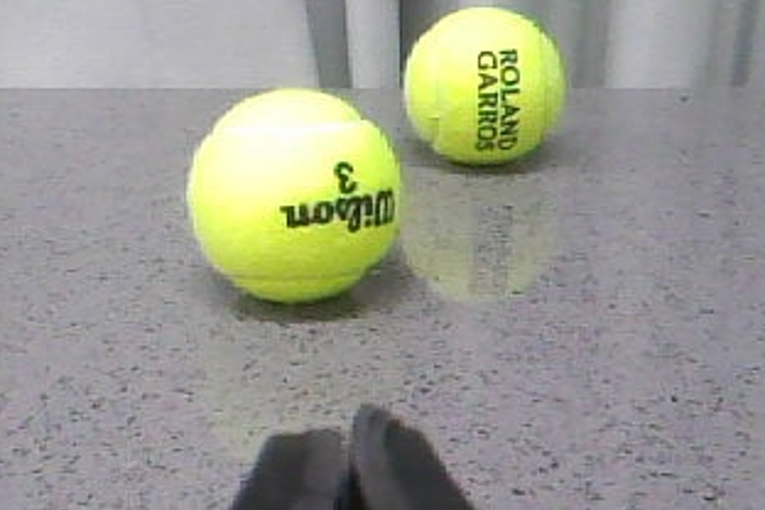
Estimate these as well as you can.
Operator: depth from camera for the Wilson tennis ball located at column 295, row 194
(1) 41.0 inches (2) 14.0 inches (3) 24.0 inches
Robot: (2)
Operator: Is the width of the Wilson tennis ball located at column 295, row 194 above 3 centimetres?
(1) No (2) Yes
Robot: (2)
